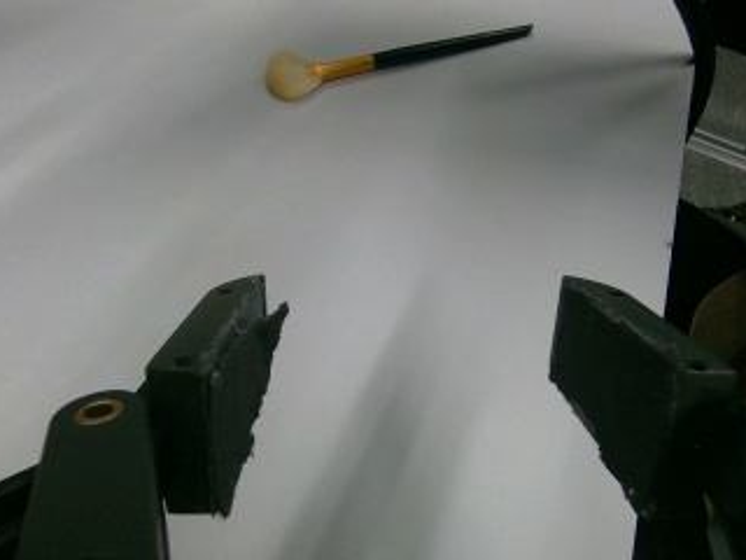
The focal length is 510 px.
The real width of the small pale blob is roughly 0.024 m.
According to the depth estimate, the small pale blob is 0.236 m from the camera.
